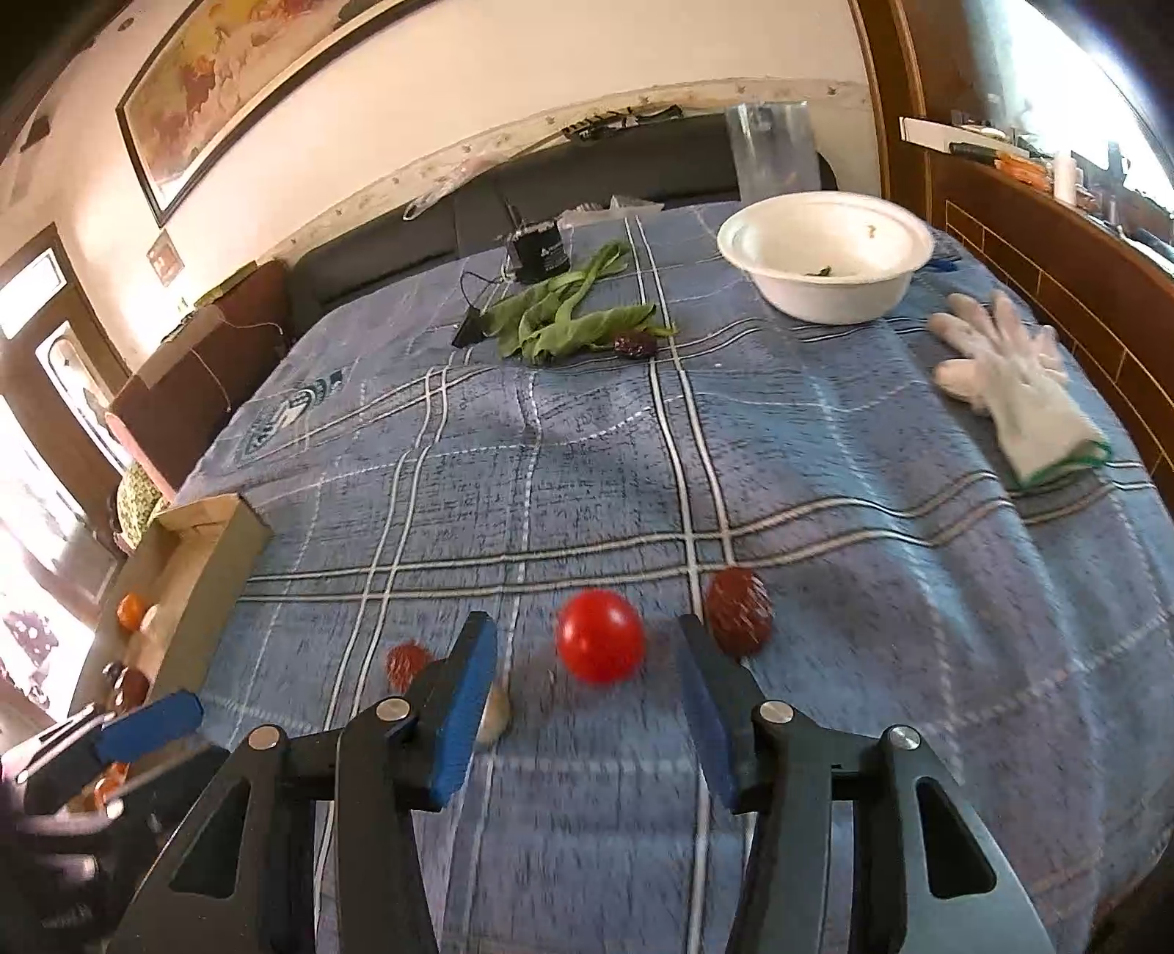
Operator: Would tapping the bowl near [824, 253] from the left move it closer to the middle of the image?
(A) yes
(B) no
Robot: B
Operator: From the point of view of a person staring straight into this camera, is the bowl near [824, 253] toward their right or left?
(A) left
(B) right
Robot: A
